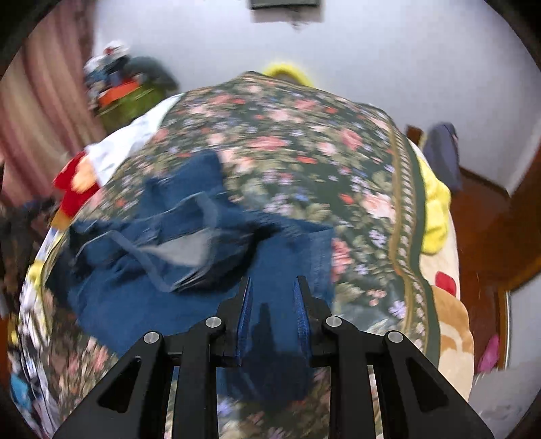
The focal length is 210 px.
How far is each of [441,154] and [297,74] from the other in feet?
3.419

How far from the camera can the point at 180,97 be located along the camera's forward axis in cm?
61.7

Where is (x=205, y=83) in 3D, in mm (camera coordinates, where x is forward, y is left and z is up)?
(1226, 506, 1089)

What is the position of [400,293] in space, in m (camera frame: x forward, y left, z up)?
(0.186, -0.138, -0.071)

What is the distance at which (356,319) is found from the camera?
7.48 inches

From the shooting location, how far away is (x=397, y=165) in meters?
0.334

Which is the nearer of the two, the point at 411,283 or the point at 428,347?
the point at 428,347

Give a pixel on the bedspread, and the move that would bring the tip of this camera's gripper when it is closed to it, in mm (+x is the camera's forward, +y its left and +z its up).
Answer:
(287, 135), offset (228, -26, 207)

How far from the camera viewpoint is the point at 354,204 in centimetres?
28.6

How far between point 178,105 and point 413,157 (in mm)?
732

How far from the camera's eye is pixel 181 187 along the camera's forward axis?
289mm

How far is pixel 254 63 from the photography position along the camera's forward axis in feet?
3.426

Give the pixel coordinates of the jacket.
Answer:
(151, 236)

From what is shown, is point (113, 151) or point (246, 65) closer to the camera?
point (113, 151)

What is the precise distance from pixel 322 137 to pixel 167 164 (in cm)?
32.0

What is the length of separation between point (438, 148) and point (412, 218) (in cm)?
114.5

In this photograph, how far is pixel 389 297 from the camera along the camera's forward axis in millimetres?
187

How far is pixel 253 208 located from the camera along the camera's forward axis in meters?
0.270

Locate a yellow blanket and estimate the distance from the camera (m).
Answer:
(436, 209), 0.282 m
